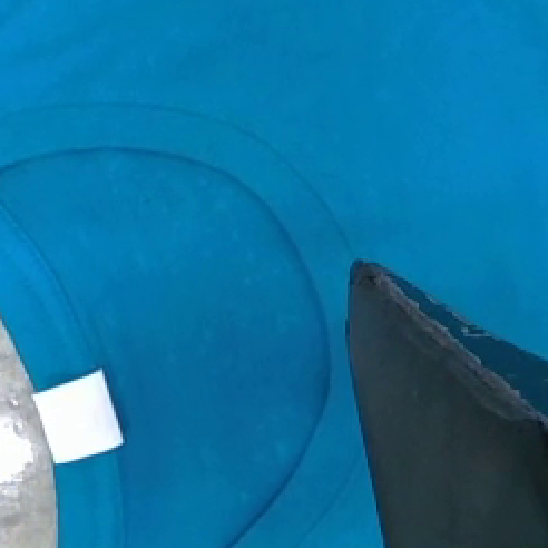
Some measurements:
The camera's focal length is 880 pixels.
**Question:** Does the white label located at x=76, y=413 have to move left or right to be centred horizontally in the picture?
**Answer:** right

**Question:** Check this for me: is the white label narrower than 1cm? (Y/N)
**Answer:** N

